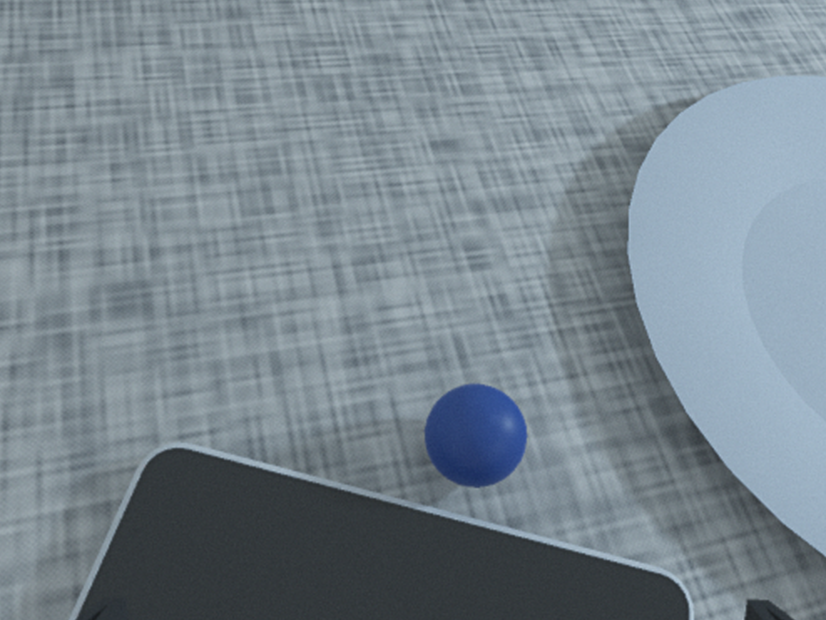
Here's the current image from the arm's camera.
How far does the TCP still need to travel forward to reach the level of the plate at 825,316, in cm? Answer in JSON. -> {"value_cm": 13.9}
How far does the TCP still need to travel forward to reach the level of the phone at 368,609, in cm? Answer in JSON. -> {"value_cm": 4.7}
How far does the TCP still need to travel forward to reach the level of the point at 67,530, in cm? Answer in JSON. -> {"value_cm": 5.6}
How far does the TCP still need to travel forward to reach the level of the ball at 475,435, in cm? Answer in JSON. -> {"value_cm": 6.4}
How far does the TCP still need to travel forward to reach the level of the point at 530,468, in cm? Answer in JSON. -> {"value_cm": 8.7}
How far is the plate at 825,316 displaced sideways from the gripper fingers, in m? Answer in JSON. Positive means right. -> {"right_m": 0.138}
